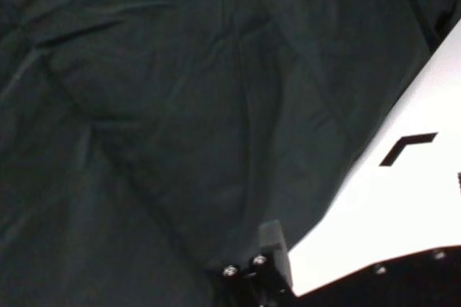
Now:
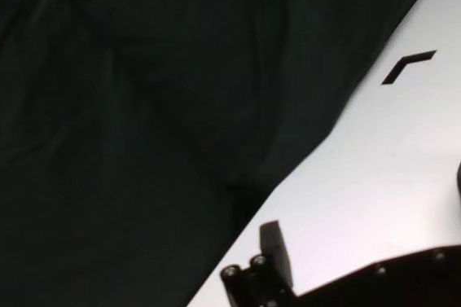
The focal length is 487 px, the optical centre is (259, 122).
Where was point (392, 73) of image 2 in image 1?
[391, 154]
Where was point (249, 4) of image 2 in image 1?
[241, 79]
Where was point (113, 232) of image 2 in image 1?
out of view
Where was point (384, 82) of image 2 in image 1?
[381, 164]
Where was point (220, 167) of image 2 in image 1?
[201, 251]
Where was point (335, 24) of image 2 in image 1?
[331, 99]
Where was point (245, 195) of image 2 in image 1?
hidden
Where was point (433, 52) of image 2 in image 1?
[434, 134]
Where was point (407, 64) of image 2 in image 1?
[406, 146]
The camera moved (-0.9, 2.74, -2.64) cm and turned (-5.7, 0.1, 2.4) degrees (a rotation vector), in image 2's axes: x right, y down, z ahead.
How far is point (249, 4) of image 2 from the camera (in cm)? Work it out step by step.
In image 1: (241, 79)
Lens distortion: small
With the camera's turn undone = (241, 79) rotated by (5.7, -0.1, -2.4) degrees = (237, 30)
Disparity in y = 30 - 4 = 26 px
Pixels from centre = 30 - 122 = -92 px
Depth = (focal length × move down - pixels from centre × move ahead) / disparity = (487 × 2.74 - (-92) × (-2.64)) / 26 = (1334.38 - 242.88) / 26 = 1091.5 / 26 = 42.0 cm
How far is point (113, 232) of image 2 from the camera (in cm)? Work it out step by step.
In image 1: out of view, so can't triangulate
Depth by eye ≈ 35.4 cm
